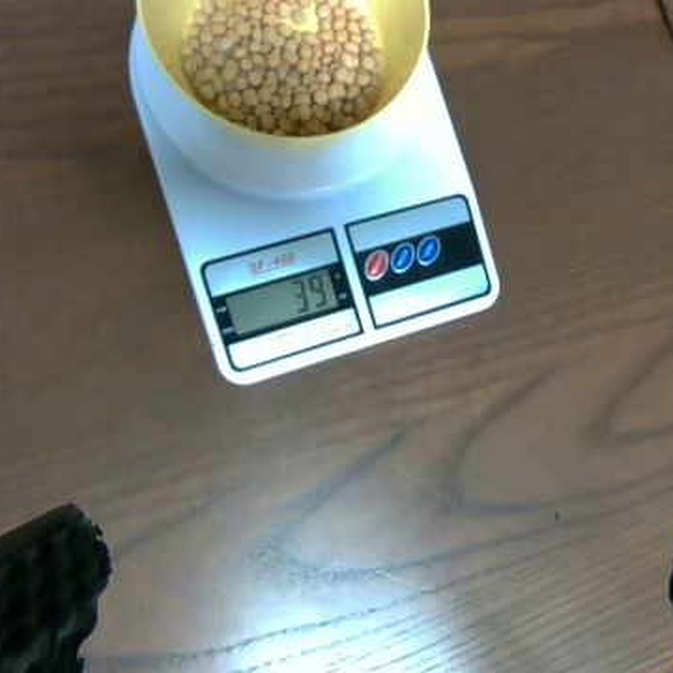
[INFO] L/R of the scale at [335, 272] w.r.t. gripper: left
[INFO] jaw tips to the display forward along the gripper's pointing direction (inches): 8
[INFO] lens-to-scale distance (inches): 12
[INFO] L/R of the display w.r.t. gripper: left
